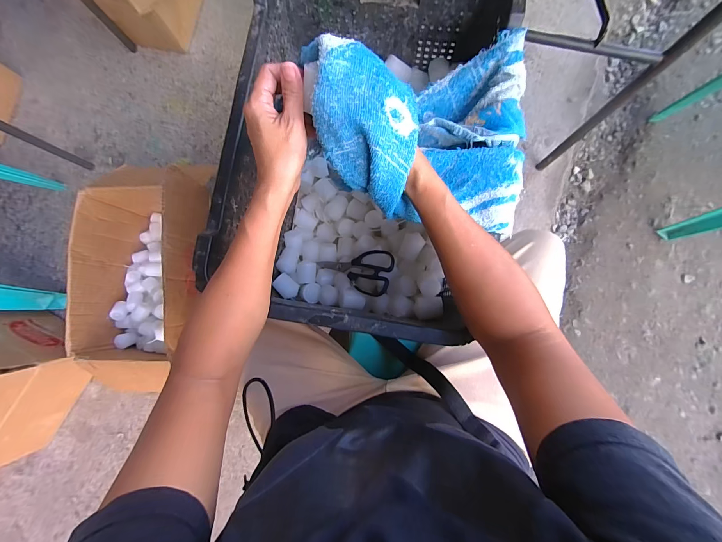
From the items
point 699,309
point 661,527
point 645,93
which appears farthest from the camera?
point 645,93

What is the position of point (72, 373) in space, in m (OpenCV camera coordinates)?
(-0.881, 0.313, 0.939)

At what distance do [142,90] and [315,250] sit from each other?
3.414ft

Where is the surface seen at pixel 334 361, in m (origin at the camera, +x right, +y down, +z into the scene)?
(-0.045, 0.152, 0.520)

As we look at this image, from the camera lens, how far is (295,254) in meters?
0.628

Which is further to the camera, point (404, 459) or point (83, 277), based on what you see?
point (83, 277)

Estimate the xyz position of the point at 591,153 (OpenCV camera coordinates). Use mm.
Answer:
(759, -386, 1010)

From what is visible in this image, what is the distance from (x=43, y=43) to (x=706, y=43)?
2406 millimetres

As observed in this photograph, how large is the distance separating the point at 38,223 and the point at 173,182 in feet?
2.991

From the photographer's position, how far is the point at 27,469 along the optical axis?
1.034m

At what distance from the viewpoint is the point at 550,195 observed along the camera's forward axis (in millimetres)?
977

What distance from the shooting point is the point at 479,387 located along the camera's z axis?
430 millimetres

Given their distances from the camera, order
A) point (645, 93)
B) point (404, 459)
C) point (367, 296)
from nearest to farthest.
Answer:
point (404, 459) → point (367, 296) → point (645, 93)

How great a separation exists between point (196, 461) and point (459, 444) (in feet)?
0.690

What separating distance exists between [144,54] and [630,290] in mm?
1792

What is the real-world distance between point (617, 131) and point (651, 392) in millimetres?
815

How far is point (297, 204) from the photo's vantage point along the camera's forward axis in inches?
26.58

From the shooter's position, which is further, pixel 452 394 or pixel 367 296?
pixel 367 296

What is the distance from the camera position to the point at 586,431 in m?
0.193

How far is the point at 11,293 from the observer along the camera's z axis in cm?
91.7

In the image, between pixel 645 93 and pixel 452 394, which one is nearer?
pixel 452 394

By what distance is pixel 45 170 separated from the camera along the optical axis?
1084 millimetres

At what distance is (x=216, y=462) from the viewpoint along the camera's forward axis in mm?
278
